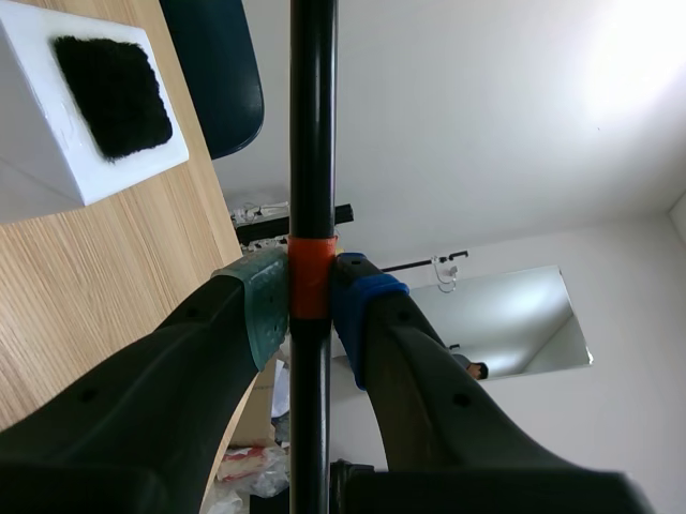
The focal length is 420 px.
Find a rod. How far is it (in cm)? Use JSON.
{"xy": [313, 129], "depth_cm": 11.2}
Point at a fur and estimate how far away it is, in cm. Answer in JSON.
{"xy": [113, 92], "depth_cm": 26.4}
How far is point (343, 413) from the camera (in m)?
2.401
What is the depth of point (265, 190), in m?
2.009
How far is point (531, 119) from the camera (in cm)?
179.3
